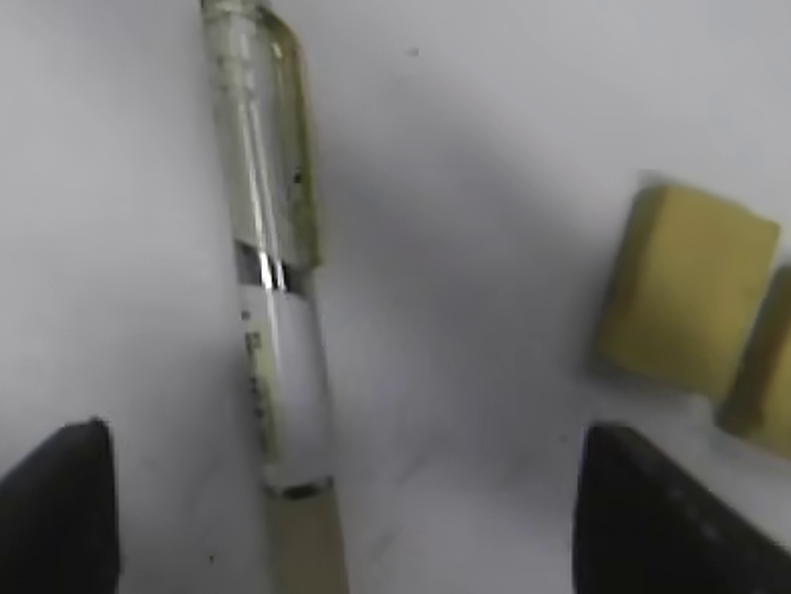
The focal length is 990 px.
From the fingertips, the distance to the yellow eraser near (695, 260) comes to 8cm.
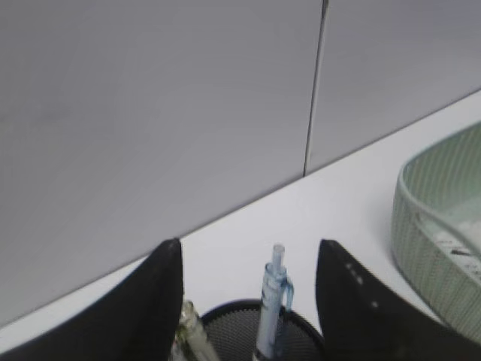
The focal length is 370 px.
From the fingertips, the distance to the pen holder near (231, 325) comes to 9cm.
